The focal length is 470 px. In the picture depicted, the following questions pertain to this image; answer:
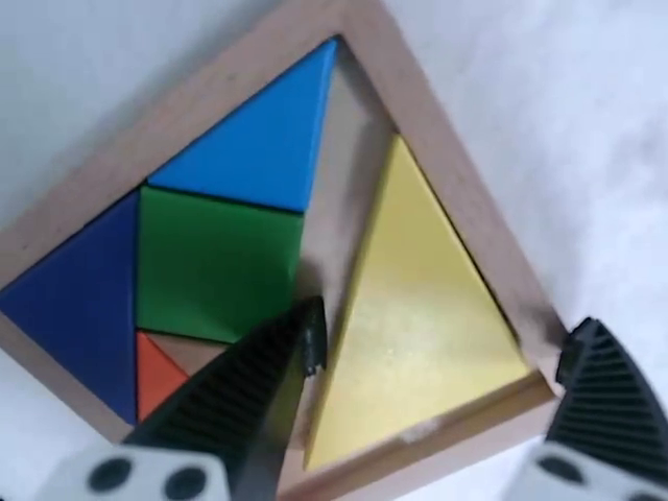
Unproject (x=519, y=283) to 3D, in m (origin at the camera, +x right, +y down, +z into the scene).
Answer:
(0.041, 0.008, 0.111)

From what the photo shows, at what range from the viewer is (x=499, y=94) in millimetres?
93

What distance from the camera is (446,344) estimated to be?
4.69 inches

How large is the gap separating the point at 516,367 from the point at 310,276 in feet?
0.190

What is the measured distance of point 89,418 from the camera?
0.129m

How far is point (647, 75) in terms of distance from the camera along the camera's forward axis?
91 millimetres

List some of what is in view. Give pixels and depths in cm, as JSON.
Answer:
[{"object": "light blue triangle", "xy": [261, 146], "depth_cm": 9.8}, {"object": "tray", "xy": [198, 104], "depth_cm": 9.5}, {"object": "green square", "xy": [214, 261], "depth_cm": 10.9}, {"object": "dark blue triangle", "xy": [78, 282], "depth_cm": 11.1}, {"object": "large yellow triangle", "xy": [418, 324], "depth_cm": 11.7}]

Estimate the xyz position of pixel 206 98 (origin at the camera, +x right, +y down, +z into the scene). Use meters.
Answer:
(-0.028, -0.030, 0.094)

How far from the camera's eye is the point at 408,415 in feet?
0.423

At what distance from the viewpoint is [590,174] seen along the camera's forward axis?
0.329ft

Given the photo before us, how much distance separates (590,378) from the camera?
9.4cm

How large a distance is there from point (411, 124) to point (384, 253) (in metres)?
0.029

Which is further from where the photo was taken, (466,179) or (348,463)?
(348,463)

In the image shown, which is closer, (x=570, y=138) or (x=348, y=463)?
(x=570, y=138)

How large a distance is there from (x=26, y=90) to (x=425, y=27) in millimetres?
81

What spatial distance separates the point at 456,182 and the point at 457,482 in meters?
0.095

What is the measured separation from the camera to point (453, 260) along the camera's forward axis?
0.357 feet
